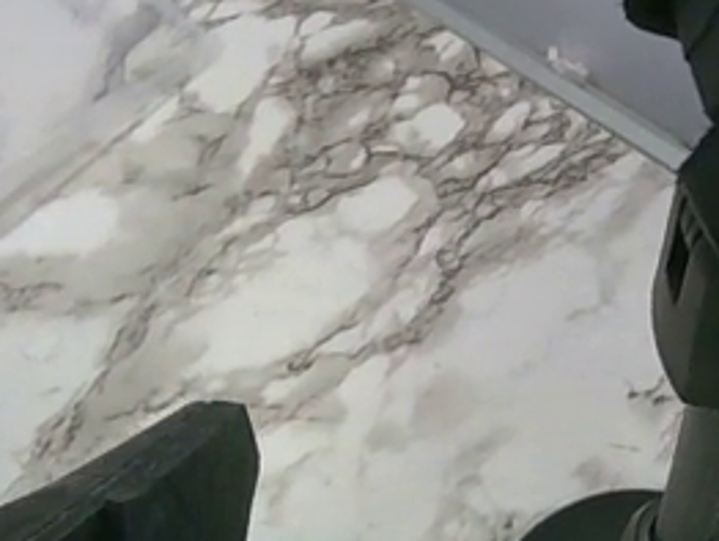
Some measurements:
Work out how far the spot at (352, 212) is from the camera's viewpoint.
Somewhere near 44.6 centimeters.
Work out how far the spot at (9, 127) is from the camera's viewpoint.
Somewhere near 49.6 centimeters.
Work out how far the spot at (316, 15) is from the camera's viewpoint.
Somewhere near 50.0 centimeters.
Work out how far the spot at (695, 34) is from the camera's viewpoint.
Somewhere near 8.9 centimeters.
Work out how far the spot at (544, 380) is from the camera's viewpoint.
Somewhere near 39.6 centimeters.
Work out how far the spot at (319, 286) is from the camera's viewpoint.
Somewhere near 43.2 centimeters.
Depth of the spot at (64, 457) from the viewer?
Maybe 41.6 centimeters.
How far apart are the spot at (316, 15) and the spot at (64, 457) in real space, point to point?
About 21.9 centimeters, straight-line.
